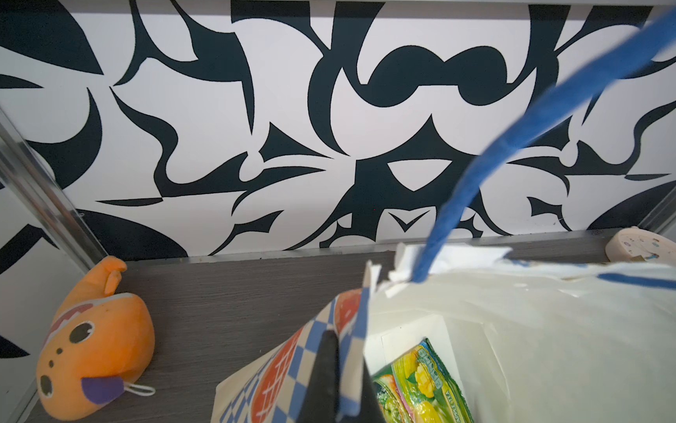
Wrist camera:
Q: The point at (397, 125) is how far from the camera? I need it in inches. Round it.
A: 17 inches
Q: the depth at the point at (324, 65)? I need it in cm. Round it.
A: 35 centimeters
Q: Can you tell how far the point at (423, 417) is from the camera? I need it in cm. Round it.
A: 27 centimeters
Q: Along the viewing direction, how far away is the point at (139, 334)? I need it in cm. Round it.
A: 33 centimeters
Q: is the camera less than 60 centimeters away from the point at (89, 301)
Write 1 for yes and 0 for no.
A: 1
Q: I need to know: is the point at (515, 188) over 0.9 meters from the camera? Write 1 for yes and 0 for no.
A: 0
